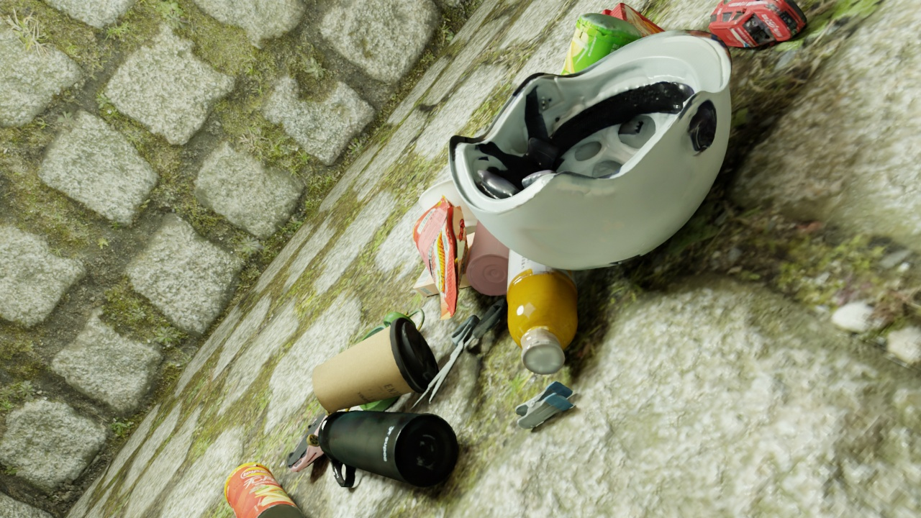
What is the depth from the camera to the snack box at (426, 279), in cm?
94.3
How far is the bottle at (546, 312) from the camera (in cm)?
64.0
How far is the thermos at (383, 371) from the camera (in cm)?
78.5
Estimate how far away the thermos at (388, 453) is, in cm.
72.5
